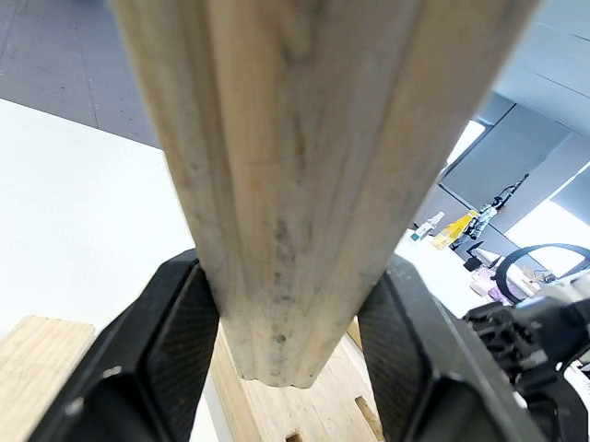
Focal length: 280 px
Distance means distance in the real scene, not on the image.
<question>Please compute the straight-line distance between the point at [477, 29] and the point at [288, 407].</question>
<answer>23.5 cm</answer>
<question>closest to cam between the point at [288, 407] and the point at [268, 302]?</question>
<answer>the point at [268, 302]</answer>
<question>Is the point at [17, 303] nearer than 8 cm to the camera or not? Reply YES or NO.</question>
<answer>NO</answer>
<question>What's the camera depth reading for the point at [176, 273]?</question>
<answer>6.7 cm</answer>
